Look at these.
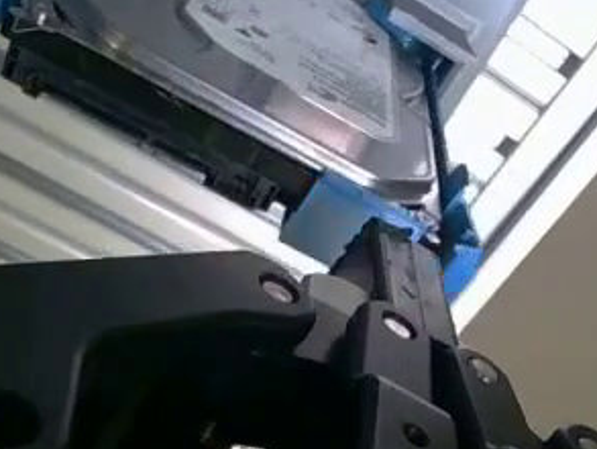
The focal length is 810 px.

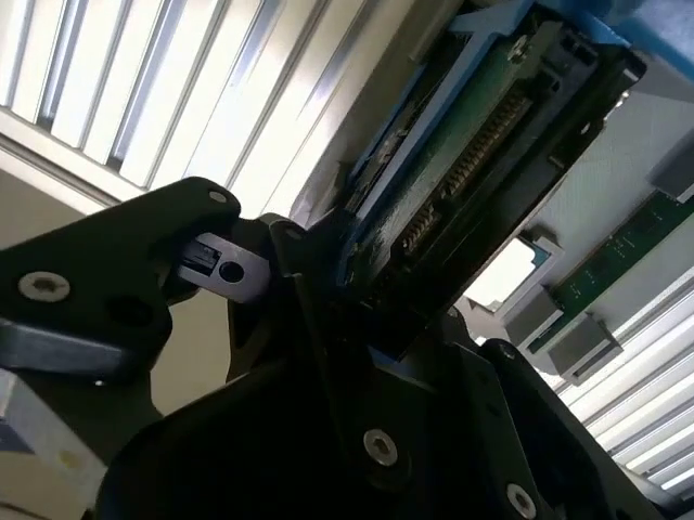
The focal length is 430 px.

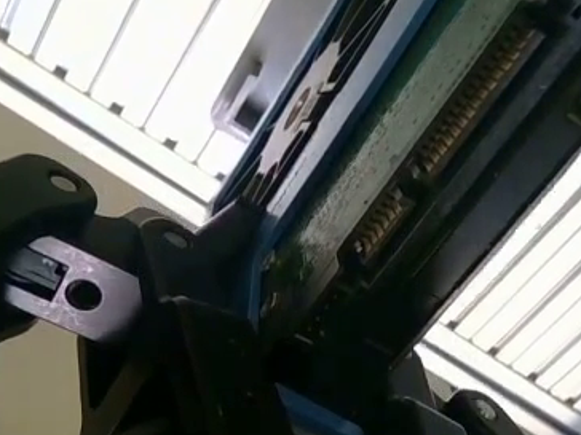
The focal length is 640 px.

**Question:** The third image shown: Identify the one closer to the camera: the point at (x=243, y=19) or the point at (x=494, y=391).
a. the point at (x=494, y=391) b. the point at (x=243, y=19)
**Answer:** b.

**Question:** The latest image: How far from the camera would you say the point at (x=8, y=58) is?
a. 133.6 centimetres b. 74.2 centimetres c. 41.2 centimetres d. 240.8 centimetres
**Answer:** c.

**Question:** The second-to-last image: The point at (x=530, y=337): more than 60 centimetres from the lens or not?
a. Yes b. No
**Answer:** b.

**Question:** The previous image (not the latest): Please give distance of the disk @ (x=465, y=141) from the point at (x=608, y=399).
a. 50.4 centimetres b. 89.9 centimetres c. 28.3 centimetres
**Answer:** c.

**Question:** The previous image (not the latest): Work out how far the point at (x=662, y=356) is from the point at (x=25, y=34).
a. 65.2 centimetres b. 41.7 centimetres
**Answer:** b.

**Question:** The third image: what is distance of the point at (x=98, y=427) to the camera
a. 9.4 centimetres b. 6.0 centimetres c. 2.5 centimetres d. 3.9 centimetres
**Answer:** a.

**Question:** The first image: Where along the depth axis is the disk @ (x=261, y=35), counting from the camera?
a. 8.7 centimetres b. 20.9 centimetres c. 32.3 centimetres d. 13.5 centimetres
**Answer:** b.

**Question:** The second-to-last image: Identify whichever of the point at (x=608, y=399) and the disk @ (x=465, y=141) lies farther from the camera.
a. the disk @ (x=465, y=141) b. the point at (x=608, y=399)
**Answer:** b.

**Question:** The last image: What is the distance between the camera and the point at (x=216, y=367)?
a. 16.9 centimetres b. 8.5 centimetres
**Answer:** b.

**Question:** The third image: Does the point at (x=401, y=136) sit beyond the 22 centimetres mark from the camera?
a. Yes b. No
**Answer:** b.

